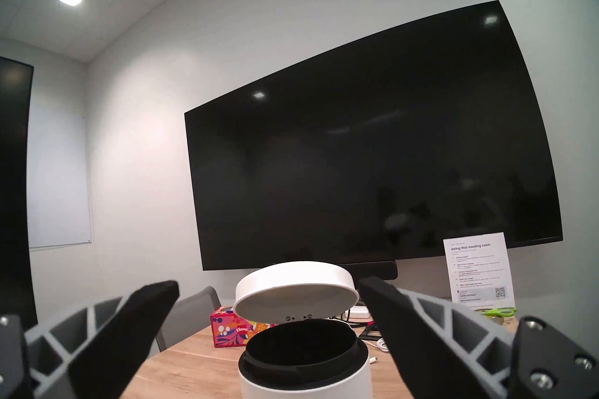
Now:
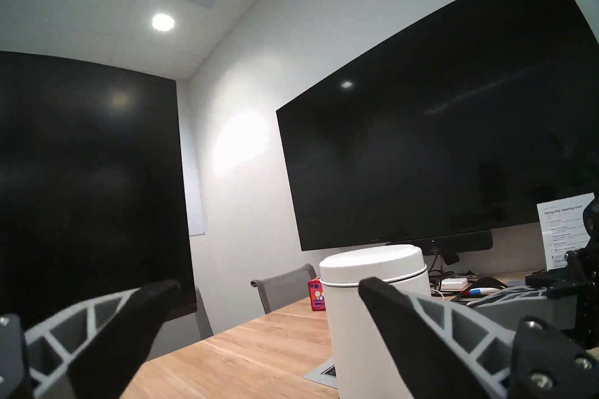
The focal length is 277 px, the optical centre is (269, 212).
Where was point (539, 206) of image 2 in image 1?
[446, 241]
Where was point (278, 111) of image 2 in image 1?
[187, 114]
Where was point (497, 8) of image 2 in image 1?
[429, 43]
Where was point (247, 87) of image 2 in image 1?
[154, 81]
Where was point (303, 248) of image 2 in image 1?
[205, 267]
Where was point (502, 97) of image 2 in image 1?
[418, 133]
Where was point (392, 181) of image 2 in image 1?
[302, 205]
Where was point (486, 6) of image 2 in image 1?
[418, 40]
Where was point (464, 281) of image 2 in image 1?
[370, 311]
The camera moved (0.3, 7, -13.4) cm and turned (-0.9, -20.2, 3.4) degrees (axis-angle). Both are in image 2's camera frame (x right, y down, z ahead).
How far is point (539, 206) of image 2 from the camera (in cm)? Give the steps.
In image 1: (446, 241)
Lens distortion: too large to triangulate
Depth by eye: about 82.2 cm
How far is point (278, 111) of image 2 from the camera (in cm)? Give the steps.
In image 1: (187, 114)
Lens distortion: small
Without the rotation = (187, 114) rotated by (0.9, 20.2, -3.4) degrees = (281, 115)
Shift in y = 115 - 111 = 4 px, too small to triangulate
Depth by eye: about 182.5 cm
